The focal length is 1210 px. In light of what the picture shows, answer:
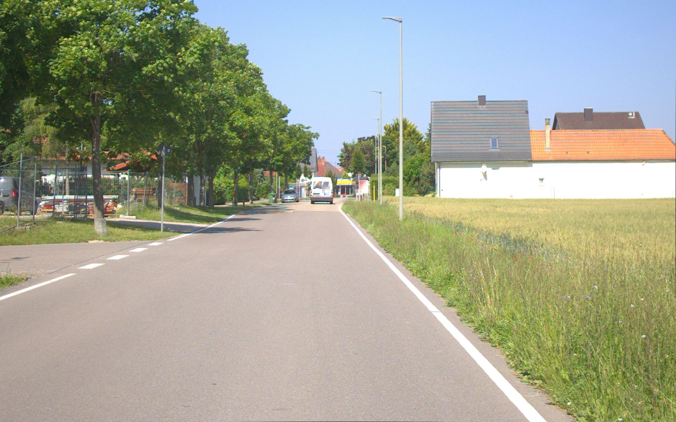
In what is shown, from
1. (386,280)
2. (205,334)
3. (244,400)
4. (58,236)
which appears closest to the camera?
(244,400)

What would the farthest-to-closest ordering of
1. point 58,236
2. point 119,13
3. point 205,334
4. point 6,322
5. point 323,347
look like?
point 119,13, point 58,236, point 6,322, point 205,334, point 323,347

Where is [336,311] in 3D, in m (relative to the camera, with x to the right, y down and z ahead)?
(0.01, 1.27, 14.74)

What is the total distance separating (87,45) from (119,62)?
191 inches

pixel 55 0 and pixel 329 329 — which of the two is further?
pixel 55 0

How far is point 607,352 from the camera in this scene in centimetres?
810

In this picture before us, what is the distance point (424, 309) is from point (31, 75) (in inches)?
1027

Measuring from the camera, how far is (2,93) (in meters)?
33.4

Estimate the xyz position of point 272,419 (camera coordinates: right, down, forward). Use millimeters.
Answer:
(-415, 1389, 7925)

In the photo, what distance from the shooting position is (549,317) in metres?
10.1

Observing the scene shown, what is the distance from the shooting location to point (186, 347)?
1120cm

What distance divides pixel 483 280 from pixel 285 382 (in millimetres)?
5215

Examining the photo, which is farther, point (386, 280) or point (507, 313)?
point (386, 280)

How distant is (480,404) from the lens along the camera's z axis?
856 cm

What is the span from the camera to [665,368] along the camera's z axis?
25.3 ft

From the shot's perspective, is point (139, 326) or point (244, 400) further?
point (139, 326)

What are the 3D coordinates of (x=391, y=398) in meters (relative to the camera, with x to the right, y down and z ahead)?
(0.40, 1.37, 8.69)

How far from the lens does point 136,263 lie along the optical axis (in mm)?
23536

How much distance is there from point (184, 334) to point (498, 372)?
369 centimetres

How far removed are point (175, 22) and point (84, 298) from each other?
2103 centimetres

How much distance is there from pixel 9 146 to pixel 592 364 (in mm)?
70701

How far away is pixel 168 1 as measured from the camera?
37192mm

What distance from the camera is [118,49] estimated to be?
3506 cm
